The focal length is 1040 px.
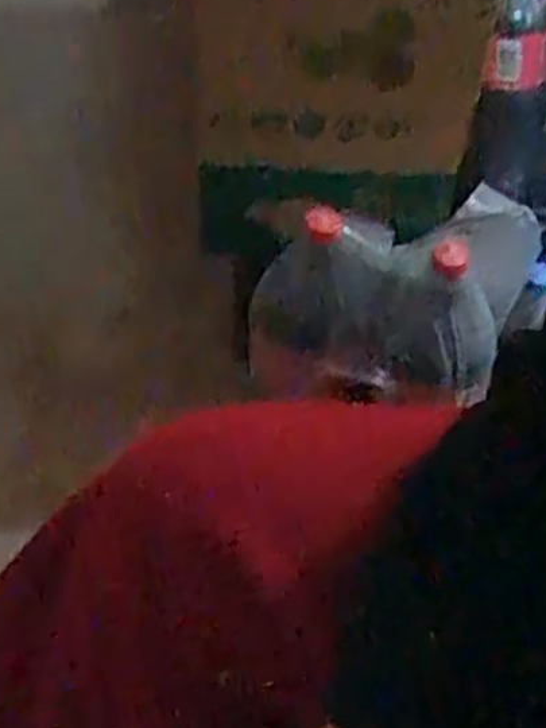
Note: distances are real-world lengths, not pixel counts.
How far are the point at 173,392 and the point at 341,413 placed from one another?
706 mm

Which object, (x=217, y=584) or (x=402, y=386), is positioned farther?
(x=402, y=386)

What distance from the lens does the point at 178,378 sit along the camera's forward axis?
123.2cm

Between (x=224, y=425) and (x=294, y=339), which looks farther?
(x=294, y=339)

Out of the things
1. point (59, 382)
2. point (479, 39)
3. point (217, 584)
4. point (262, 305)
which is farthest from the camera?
point (59, 382)

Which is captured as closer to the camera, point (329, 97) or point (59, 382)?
point (329, 97)

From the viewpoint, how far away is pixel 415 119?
818 millimetres

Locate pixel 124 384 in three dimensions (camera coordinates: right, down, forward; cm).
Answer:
(-16.9, 2.4, 120.4)

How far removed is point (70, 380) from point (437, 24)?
0.620 m

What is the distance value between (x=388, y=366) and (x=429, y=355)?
0.112 ft

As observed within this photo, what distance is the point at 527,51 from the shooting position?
0.866 m

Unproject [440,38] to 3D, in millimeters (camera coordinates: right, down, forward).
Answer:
(123, -240, 759)

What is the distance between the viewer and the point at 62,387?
118.5cm

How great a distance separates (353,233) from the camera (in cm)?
81.0

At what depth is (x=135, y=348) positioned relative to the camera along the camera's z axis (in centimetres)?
117.3

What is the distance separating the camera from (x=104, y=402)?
1.205 m

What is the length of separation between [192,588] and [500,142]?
1.743ft

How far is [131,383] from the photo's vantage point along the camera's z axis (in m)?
1.207

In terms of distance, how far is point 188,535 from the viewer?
1.714ft

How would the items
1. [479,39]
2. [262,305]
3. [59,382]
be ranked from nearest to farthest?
1. [479,39]
2. [262,305]
3. [59,382]

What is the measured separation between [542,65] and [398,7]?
0.197 m

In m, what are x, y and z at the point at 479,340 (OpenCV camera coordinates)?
(0.168, -0.019, 0.840)

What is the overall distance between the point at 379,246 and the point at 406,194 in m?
0.079
